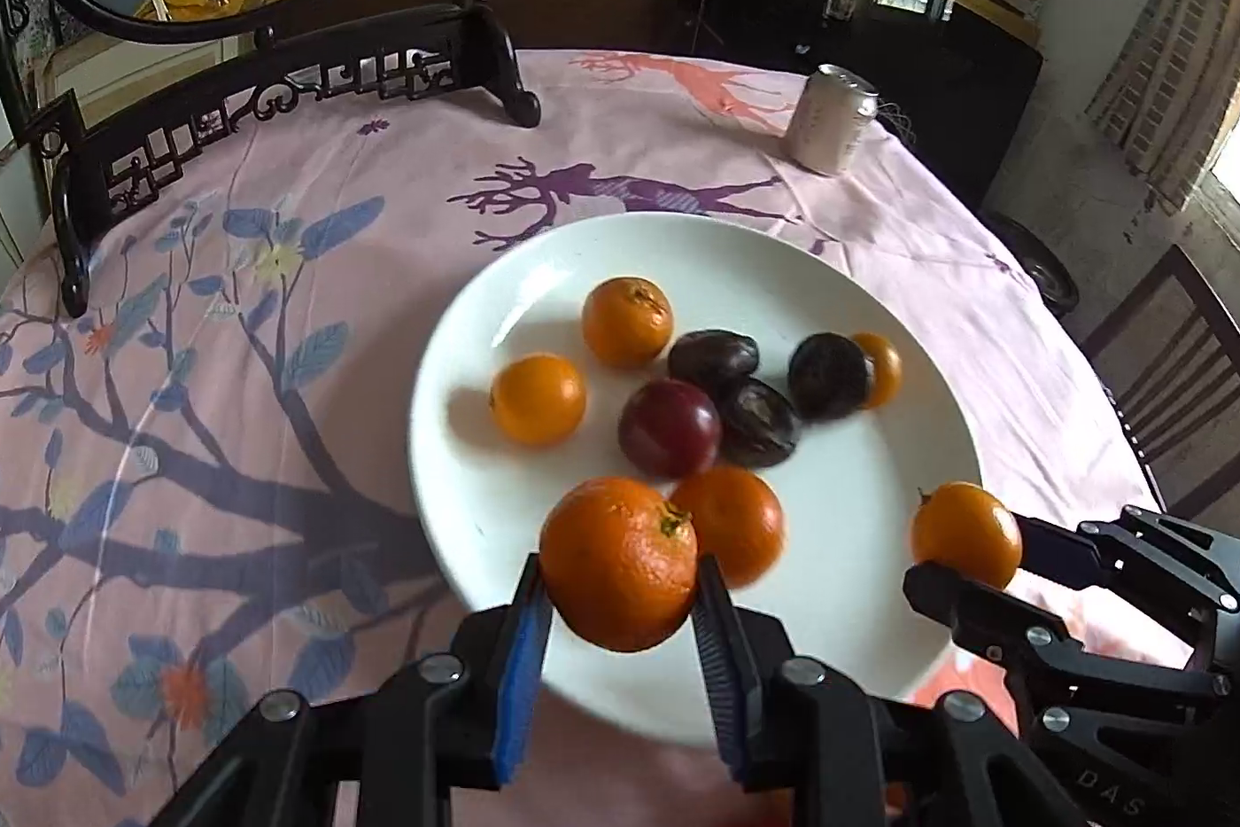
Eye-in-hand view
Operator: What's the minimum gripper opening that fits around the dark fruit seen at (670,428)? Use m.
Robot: 0.039 meters
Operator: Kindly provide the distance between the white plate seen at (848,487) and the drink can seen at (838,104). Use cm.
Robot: 32.2 centimeters
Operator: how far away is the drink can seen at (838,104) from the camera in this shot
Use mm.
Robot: 358 millimeters
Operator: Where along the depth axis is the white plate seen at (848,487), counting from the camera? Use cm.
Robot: 23.5 centimeters
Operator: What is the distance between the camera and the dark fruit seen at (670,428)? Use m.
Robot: 0.198 meters
